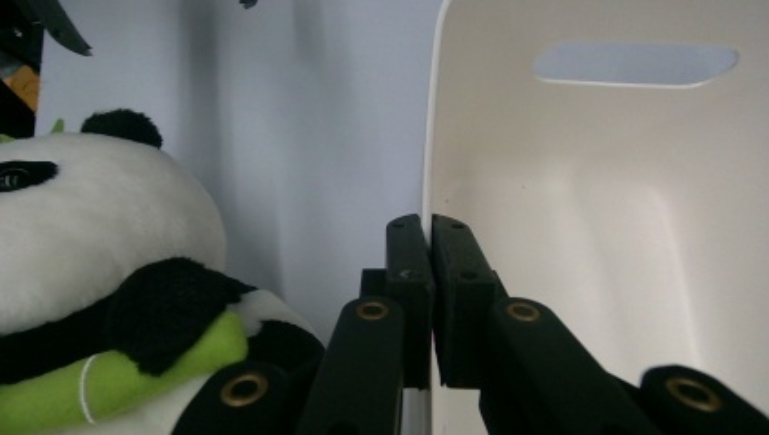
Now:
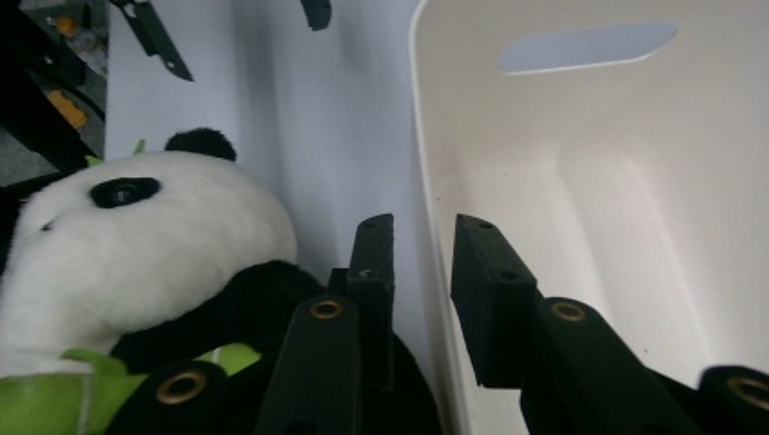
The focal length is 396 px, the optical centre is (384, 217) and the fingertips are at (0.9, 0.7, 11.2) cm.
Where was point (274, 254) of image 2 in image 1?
[185, 250]
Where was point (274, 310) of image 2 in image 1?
[158, 315]
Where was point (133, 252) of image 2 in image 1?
[5, 244]
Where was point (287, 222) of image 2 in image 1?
[215, 216]
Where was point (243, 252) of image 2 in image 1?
[148, 248]
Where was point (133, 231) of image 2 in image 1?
[10, 220]
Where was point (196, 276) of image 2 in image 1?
[86, 273]
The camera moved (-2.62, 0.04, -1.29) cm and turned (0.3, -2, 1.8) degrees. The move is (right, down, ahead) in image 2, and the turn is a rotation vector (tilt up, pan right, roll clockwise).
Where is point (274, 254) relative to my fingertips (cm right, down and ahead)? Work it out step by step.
Same point in image 1: (185, 250)
Lens distortion: small
Corrected for the turn = (185, 250) rotated by (-0.3, 2, -1.8) degrees = (203, 257)
Shift in x = 203 - 274 = -71 px
Pixels from centre = 203 - 384 = -181 px
Depth = (focal length * move right - pixels from centre * move ahead) / shift = (396 * (-2.62) - (-181) * (-1.29)) / (-71) = (-1037.52 - 233.49) / (-71) = -1271.01 / (-71) = 17.9 cm
Right of the camera = (x - centre x) * depth / focal length = (274 - 384) * 17.9 / 396 = -5.0 cm
Down from the camera = (y - centre y) * depth / focal length = (254 - 217) * 17.9 / 396 = 1.7 cm
From the fingertips = (right, down, depth) - fingertips = (-5.0, 1.7, 17.9) - (0.9, 0.7, 11.2) = (-5.9, 1.0, 6.7) cm
Between the fingers? no
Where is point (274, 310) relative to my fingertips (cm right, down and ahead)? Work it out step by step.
Same point in image 1: (158, 315)
Lens distortion: small
Corrected for the turn = (158, 315) rotated by (-0.3, 2, -1.8) degrees = (179, 322)
Shift in x = 179 - 274 = -95 px
Pixels from centre = 179 - 384 = -205 px
Depth = (focal length * move right - pixels from centre * move ahead) / shift = (396 * (-2.62) - (-205) * (-1.29)) / (-95) = (-1037.52 - 264.45) / (-95) = -1301.97 / (-95) = 13.7 cm
Right of the camera = (x - centre x) * depth / focal length = (274 - 384) * 13.7 / 396 = -3.8 cm
Down from the camera = (y - centre y) * depth / focal length = (310 - 217) * 13.7 / 396 = 3.2 cm
From the fingertips = (right, down, depth) - fingertips = (-3.8, 3.2, 13.7) - (0.9, 0.7, 11.2) = (-4.7, 2.5, 2.5) cm
Between the fingers? no
